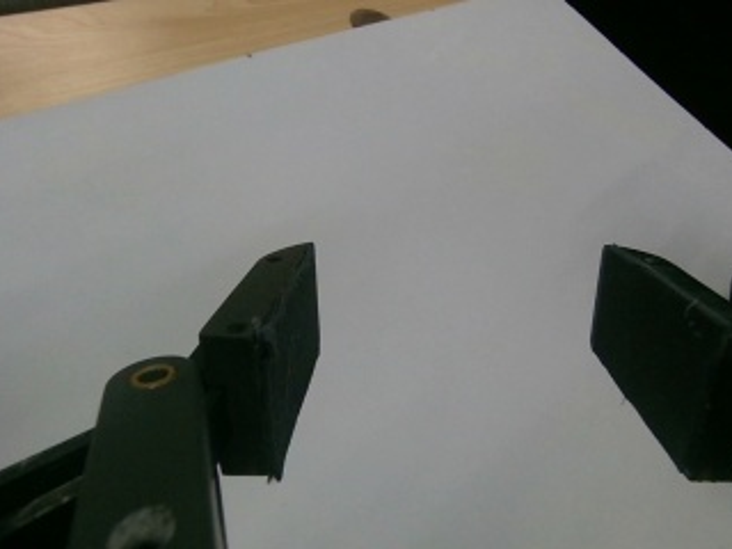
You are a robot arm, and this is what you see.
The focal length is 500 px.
The real-world distance between point <531, 392> and point <195, 28> is approximately 14.3 in.
Of point <396, 527> and point <563, 250>, the shallower in depth is point <396, 527>.
The z-distance from the camera to point <531, 392> is 11.3 in.
The estimated depth of point <195, 28> from the camera is 15.5 in.
Of point <142, 483> and point <348, 353>, the more remote from the camera is point <348, 353>.
A string stretched from point <348, 353> to point <396, 527> would measure 3.5 in.
Seen from the camera, point <305, 451> lies at a depth of 9.4 in.
